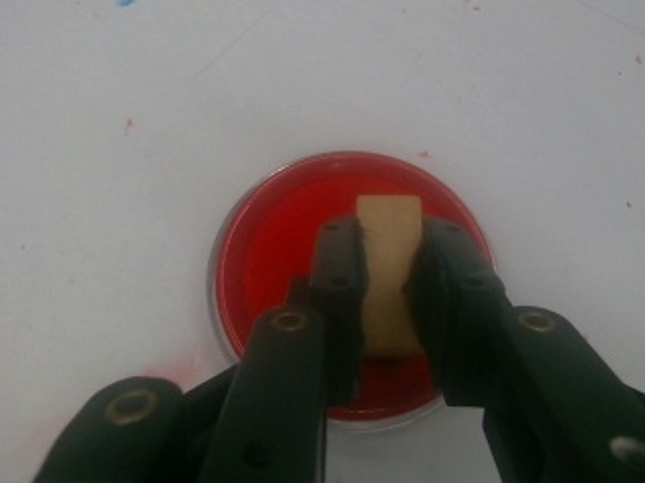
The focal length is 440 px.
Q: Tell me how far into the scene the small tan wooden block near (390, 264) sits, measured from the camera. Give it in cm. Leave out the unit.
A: 9.7
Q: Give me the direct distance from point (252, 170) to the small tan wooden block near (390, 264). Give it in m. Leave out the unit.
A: 0.069
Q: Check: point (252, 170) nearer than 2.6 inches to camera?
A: No
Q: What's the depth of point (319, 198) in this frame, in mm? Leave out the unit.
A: 128
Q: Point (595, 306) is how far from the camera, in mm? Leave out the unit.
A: 132
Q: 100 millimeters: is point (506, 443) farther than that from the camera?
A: No
